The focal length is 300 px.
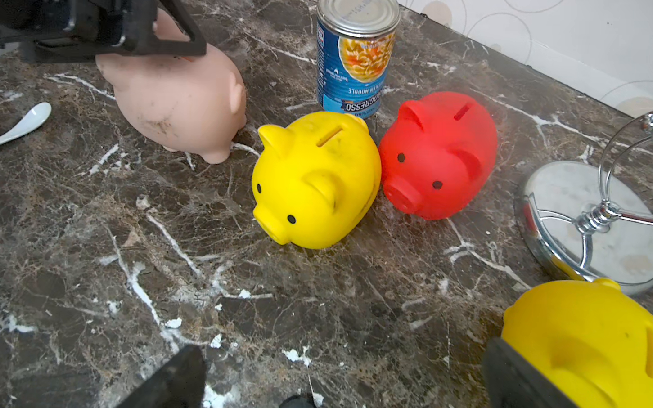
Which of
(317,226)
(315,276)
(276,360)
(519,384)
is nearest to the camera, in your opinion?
(519,384)

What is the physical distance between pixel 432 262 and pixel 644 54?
41.8cm

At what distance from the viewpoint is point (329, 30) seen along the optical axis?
11.24 inches

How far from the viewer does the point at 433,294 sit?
0.282 meters

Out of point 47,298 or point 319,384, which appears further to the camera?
point 47,298

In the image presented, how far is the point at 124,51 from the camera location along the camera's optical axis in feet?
0.658

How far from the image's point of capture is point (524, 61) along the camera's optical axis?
0.468 m

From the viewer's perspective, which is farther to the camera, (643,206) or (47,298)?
(643,206)

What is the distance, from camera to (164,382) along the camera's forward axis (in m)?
0.081

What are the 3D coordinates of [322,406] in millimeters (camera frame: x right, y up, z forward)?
(-2, -145, 242)

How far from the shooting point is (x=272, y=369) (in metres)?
0.252

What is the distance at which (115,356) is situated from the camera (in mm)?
255

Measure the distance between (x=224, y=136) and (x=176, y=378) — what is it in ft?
0.827

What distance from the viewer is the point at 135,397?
2.96 inches

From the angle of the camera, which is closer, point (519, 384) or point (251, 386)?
point (519, 384)

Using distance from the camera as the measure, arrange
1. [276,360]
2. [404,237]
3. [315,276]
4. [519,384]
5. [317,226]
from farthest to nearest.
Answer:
1. [404,237]
2. [315,276]
3. [276,360]
4. [317,226]
5. [519,384]

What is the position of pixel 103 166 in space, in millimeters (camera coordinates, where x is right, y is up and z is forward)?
(-234, 38, 330)

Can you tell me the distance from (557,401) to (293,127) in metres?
0.213

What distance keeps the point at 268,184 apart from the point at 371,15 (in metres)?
0.192

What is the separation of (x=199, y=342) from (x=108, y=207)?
0.520 feet

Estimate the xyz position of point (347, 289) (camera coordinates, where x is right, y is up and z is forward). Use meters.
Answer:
(0.020, -0.073, 0.281)

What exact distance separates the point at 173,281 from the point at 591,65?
607 millimetres

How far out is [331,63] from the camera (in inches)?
12.31
